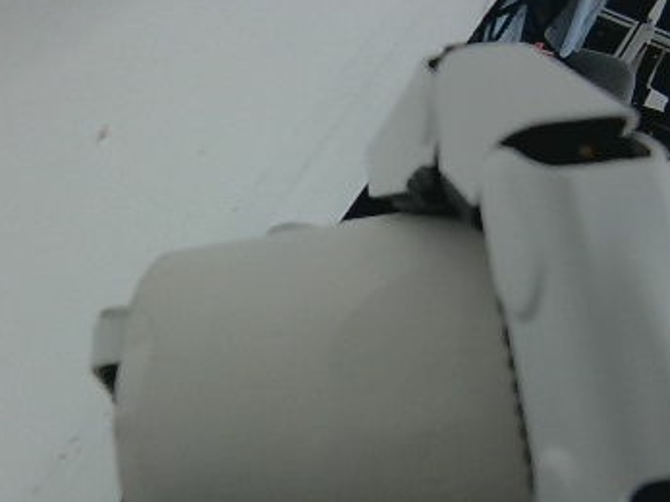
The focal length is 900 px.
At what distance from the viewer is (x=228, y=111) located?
1.147 ft

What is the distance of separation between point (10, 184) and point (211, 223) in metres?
0.144

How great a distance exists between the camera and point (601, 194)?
8.2 centimetres

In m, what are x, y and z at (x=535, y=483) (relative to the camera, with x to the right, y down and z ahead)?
(0.019, 0.022, 0.082)

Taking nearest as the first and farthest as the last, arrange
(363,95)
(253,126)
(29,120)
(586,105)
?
(586,105) < (29,120) < (253,126) < (363,95)

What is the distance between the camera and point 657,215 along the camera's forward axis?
8.1 centimetres

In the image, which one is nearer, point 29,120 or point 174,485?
point 174,485

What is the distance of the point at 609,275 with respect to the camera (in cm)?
7.9

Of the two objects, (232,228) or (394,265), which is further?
(232,228)

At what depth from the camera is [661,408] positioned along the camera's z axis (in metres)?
0.075

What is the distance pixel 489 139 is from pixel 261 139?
0.307 m

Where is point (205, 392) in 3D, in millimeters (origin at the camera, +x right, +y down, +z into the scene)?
(-15, 16, 102)

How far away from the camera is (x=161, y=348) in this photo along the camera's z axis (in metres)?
0.107

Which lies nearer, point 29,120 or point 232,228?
point 29,120

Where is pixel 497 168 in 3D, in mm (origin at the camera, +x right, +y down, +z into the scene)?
(16, -8, 88)

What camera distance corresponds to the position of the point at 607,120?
0.290ft

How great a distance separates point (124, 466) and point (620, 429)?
0.058 m

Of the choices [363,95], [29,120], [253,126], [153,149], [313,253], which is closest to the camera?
[313,253]

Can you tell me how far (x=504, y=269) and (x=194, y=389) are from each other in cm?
3.9

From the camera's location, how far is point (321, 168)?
0.485 meters

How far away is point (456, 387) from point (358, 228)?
0.027 metres

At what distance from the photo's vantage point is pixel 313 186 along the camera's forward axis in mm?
490

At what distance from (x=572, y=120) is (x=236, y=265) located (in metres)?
0.045
